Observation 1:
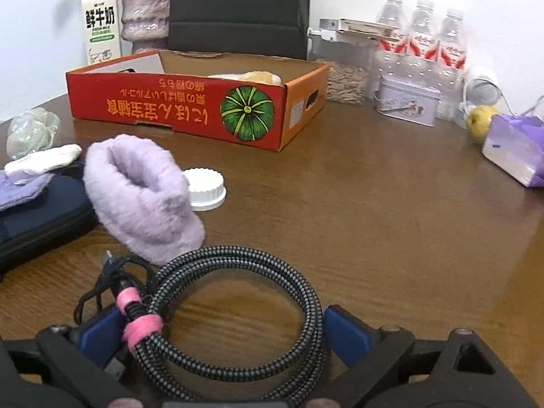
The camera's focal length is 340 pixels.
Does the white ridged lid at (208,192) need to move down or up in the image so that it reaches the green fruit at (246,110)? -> up
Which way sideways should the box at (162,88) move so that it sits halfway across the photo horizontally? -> right
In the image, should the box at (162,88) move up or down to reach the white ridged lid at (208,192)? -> down
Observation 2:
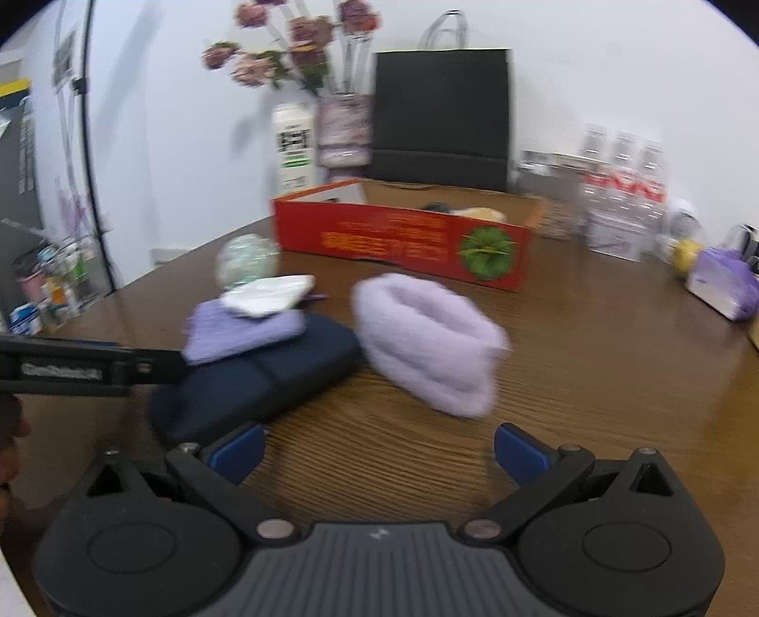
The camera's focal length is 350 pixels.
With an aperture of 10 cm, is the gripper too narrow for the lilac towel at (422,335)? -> no
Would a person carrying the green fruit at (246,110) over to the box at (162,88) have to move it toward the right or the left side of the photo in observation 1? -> left
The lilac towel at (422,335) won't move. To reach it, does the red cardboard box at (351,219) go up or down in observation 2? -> down
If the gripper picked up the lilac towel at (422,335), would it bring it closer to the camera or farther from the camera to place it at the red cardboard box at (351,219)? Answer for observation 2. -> farther
